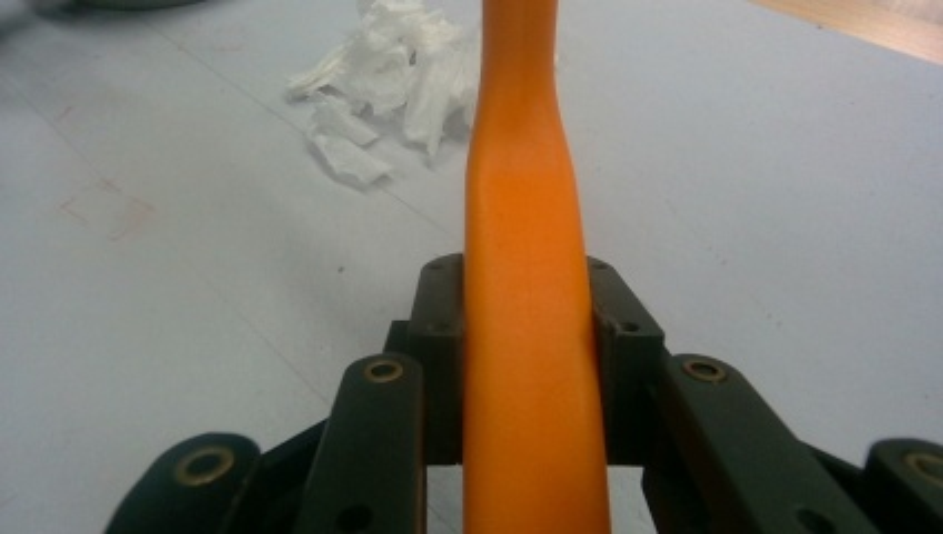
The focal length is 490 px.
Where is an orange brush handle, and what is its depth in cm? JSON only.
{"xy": [534, 450], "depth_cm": 7.3}
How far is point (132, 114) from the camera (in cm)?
28.5
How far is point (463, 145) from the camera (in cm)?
26.6
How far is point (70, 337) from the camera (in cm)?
20.5
